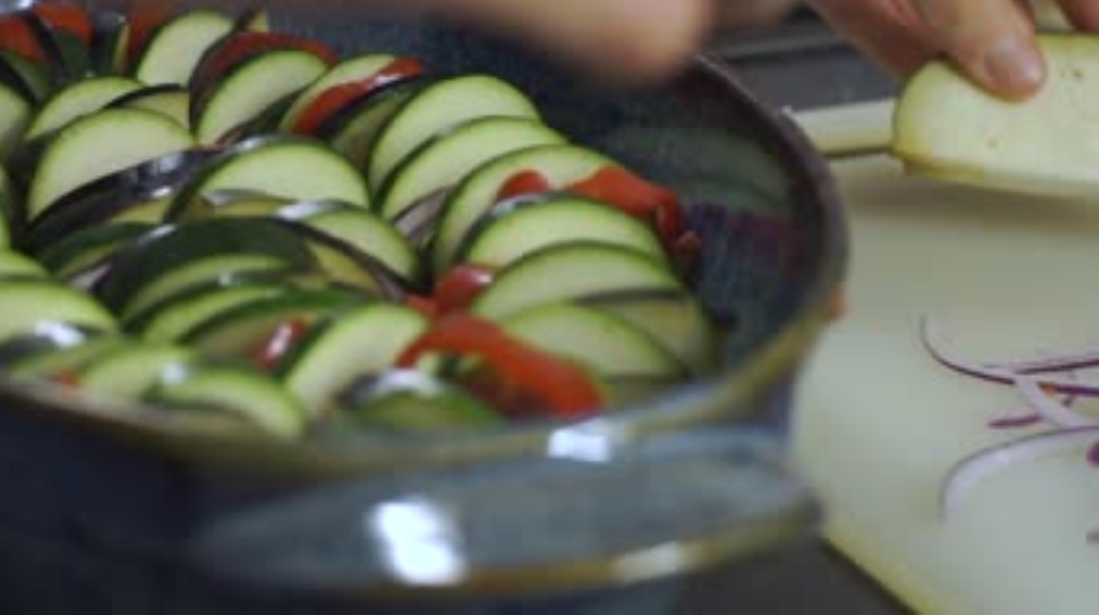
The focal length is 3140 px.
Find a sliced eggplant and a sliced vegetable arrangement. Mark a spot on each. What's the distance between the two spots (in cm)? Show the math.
Sliced eggplant: pixel (200, 248), depth: about 72.8 cm
Sliced vegetable arrangement: pixel (235, 232), depth: about 73.3 cm
Difference in the image plane: about 0.9 cm
Depth difference = 73.3 - 72.8 = 0.5 cm
Total distance = sqrt(difference in the image plane^2 + depth difference^2) = sqrt(0.9^2 + 0.5^2) = 1.0 cm
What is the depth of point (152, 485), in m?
0.606
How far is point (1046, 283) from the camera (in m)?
1.028
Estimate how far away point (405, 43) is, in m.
0.902
